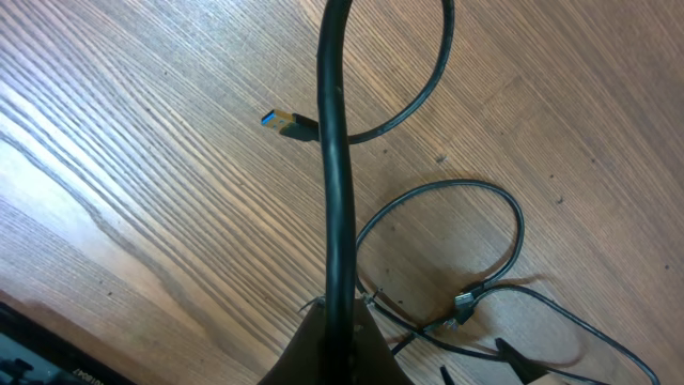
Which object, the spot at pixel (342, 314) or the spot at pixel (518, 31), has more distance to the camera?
spot at pixel (518, 31)
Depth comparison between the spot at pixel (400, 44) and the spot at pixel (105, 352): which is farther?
spot at pixel (105, 352)
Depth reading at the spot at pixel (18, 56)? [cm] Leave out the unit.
25.6
